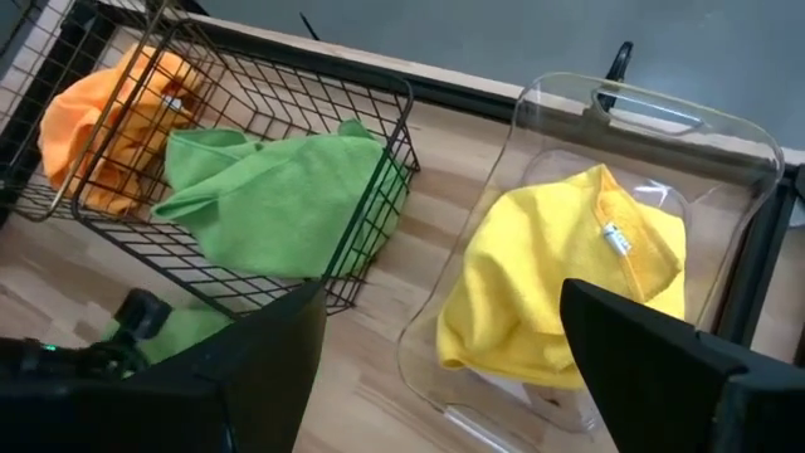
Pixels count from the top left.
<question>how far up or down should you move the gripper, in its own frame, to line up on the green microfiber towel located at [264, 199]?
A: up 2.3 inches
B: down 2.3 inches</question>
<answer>B</answer>
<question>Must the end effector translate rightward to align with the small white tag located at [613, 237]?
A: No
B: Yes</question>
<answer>B</answer>
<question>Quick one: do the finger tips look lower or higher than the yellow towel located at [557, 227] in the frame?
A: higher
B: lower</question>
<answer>B</answer>
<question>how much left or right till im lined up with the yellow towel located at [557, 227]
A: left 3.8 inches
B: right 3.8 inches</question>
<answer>B</answer>
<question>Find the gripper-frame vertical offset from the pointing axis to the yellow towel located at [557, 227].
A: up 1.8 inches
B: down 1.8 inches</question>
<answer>B</answer>
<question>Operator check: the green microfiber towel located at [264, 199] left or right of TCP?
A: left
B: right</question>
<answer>A</answer>
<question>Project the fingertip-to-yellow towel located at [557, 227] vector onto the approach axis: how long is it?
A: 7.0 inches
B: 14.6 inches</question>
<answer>A</answer>
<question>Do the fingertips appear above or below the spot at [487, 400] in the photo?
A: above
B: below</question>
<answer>A</answer>
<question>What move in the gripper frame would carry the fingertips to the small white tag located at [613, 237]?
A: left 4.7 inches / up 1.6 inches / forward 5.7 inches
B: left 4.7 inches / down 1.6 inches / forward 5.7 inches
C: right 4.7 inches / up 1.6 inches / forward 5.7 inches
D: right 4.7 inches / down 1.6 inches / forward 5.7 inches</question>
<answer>D</answer>
